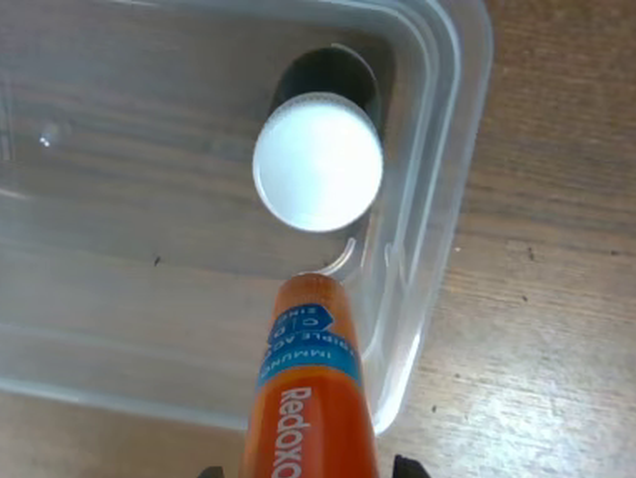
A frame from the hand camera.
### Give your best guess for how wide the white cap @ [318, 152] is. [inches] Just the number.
1.1

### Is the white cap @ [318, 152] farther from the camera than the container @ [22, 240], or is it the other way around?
container

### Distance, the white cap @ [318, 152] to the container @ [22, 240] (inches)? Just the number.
7.9

